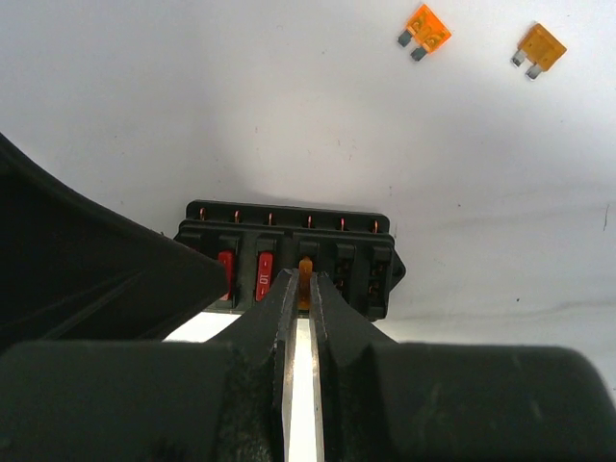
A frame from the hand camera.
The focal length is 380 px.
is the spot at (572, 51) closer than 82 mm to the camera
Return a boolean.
False
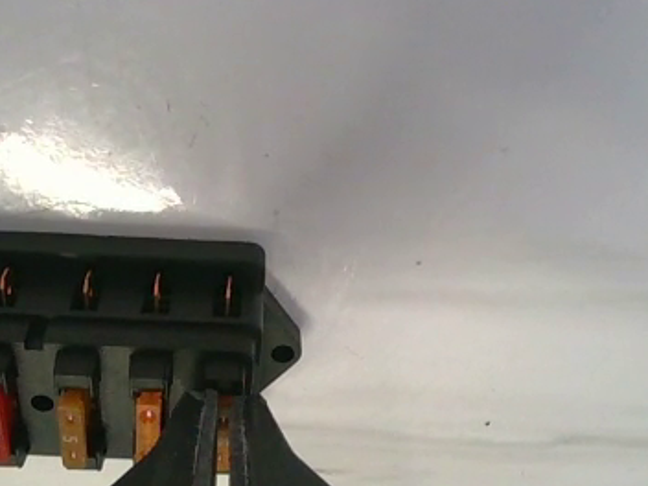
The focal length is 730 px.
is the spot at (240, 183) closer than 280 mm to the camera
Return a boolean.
True
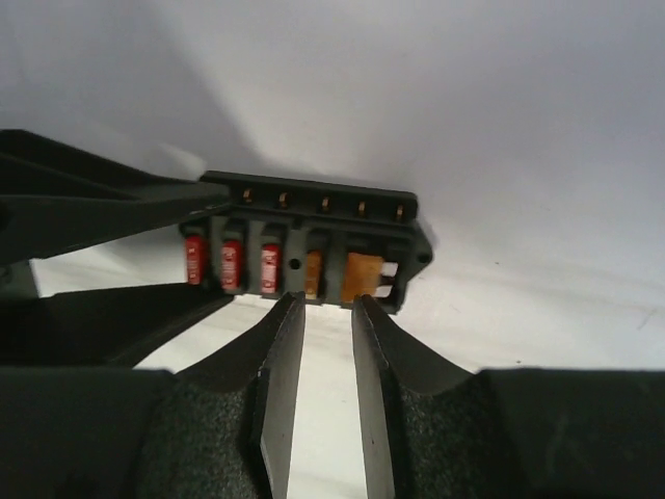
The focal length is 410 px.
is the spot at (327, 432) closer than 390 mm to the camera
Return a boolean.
True
